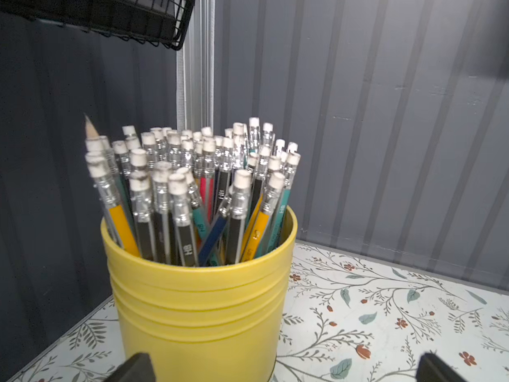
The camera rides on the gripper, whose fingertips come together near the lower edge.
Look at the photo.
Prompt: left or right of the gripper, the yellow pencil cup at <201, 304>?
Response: left

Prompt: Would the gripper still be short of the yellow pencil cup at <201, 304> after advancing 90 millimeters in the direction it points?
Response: no

